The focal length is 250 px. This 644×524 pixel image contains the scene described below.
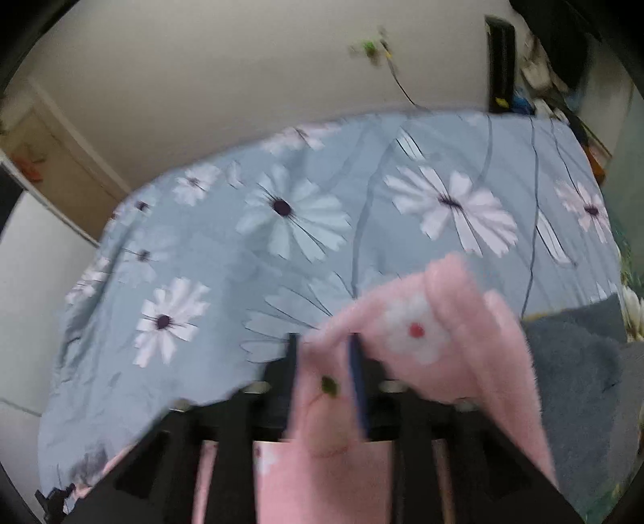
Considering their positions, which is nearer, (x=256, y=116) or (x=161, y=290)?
(x=161, y=290)

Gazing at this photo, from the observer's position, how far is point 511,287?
0.222 m

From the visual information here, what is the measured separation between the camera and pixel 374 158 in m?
0.374

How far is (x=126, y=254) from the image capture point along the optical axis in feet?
1.698

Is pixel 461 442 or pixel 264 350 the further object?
pixel 264 350

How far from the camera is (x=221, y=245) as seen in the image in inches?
15.32

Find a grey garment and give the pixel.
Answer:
[575,362]

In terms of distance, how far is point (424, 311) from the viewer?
0.101m

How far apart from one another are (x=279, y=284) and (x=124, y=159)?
98.45 inches

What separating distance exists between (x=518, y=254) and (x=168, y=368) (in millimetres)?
497

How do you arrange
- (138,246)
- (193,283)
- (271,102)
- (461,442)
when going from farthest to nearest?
(271,102) > (138,246) > (193,283) > (461,442)

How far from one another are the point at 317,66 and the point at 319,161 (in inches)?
44.57

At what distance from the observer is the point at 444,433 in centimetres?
6.1

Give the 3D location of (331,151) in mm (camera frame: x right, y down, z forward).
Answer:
(19, -228, 414)

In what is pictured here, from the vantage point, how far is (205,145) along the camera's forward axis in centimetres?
155.7

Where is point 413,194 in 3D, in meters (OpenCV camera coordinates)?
(0.130, -0.115, 0.319)

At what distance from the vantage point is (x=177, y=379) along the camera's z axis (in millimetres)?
284

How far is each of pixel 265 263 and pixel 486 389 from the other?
0.962 ft
